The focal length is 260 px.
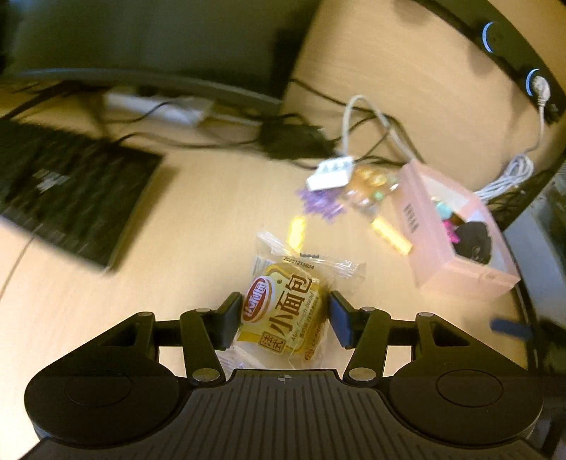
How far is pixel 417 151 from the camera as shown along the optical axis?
438mm

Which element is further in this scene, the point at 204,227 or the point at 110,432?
the point at 204,227

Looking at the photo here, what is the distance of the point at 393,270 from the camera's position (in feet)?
1.00

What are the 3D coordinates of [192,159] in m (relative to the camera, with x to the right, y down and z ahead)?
(-0.114, -0.089, 0.315)

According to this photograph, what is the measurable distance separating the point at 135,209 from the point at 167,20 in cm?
20.2

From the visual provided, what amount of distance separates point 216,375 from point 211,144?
33.3 centimetres

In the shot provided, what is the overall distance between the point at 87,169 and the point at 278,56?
0.22m

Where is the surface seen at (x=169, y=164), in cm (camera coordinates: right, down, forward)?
(-13.7, -8.0, 29.6)

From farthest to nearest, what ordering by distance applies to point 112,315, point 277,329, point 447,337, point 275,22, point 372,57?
point 372,57 > point 275,22 > point 112,315 > point 277,329 > point 447,337

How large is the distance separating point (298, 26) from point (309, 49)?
147 mm

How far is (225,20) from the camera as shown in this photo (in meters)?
0.20

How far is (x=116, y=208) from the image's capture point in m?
0.20

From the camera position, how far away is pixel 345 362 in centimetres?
21.2

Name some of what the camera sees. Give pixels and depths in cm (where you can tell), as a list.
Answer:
- clear-wrapped yellow mini bread packet (283, 312)
- wooden tabletop (198, 255): 23.5 cm

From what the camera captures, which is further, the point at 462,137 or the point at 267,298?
the point at 462,137

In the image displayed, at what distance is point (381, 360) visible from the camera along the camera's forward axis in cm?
6.6

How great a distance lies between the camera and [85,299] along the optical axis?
0.556 feet

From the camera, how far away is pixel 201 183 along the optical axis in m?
0.29
